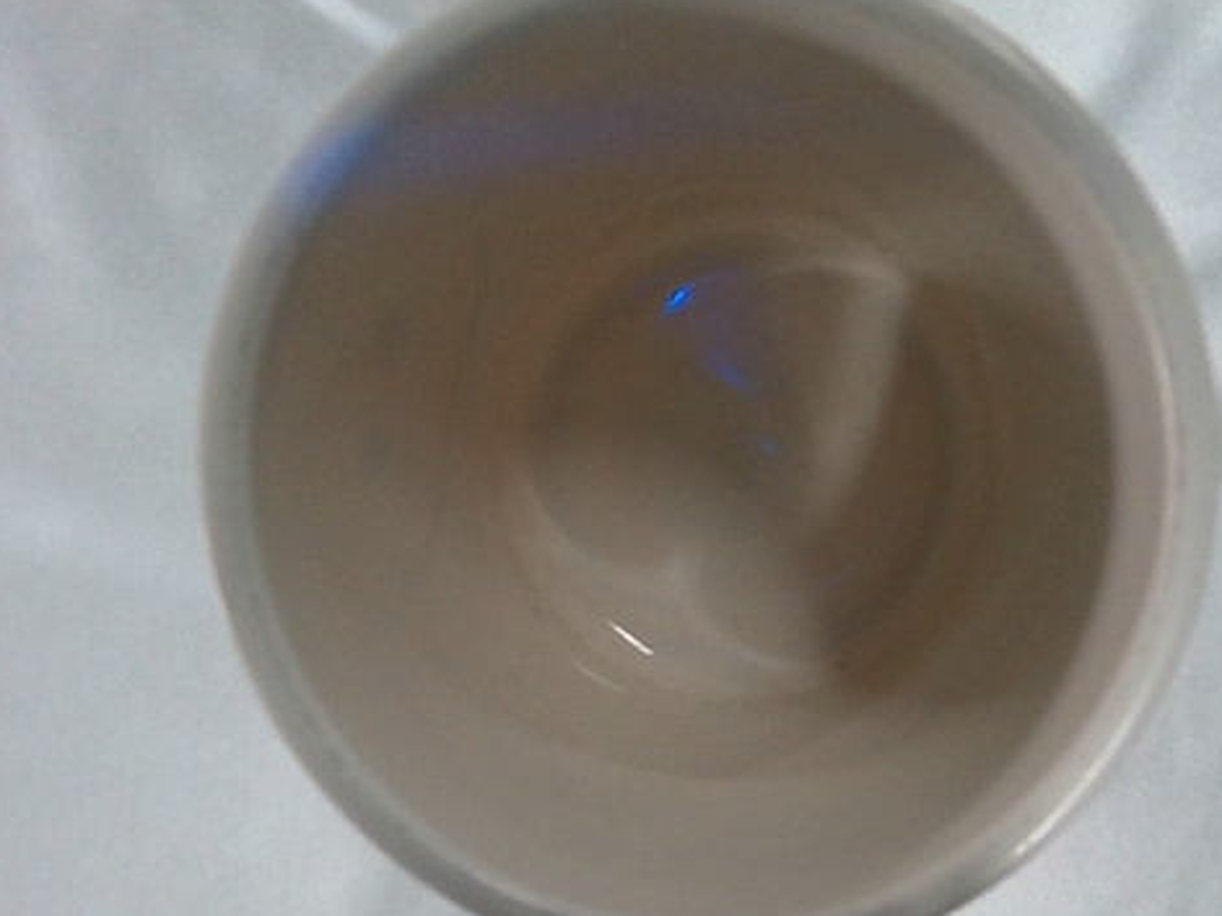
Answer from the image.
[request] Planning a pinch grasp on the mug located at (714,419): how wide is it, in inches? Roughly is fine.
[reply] ~4 inches
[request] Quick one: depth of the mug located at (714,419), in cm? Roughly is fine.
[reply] ~18 centimetres
